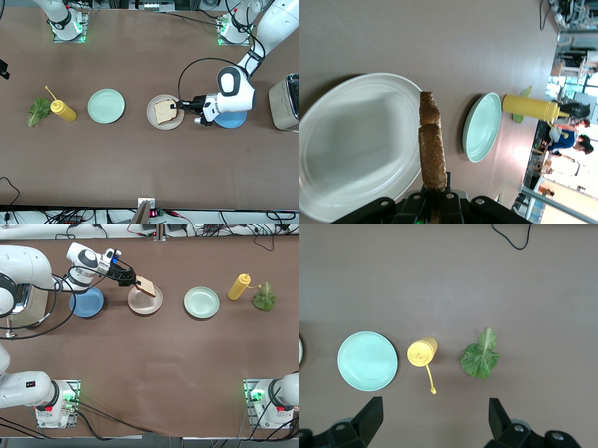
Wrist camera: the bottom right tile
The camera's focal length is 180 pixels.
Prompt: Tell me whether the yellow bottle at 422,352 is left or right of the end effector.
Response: left

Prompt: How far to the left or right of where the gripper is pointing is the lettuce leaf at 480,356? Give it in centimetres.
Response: 11.4 to the right

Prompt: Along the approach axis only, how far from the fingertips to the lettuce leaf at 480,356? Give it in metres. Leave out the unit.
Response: 0.413

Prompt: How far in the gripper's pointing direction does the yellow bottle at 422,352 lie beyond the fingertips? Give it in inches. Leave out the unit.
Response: 10.8

